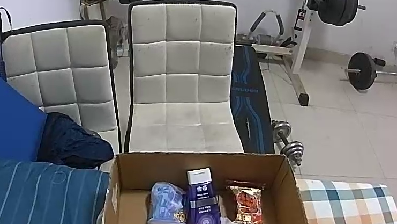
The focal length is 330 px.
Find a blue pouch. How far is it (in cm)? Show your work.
Pixel: (164, 206)
Opposite edges: (149, 208), (184, 210)
Size in the image = sqrt((184 - 149)**2 + (210 - 208)**2) = 35 px
Physical size ~ 6.9 cm
Distance = focal length * physical size / size in the image = 330 * 6.9 / 35 = 65.1 cm
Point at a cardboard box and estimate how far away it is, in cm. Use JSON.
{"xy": [300, 219], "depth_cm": 53.3}
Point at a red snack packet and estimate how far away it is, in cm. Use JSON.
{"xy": [246, 205], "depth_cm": 61.6}
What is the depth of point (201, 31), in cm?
113.5
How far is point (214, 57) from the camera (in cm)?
120.0
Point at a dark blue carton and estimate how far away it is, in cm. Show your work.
Pixel: (202, 206)
Opposite edges: (187, 205), (219, 205)
Size in the image = 219 - 187 = 32 px
Physical size ~ 6.3 cm
Distance = focal length * physical size / size in the image = 330 * 6.3 / 32 = 65.0 cm
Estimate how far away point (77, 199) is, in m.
0.664
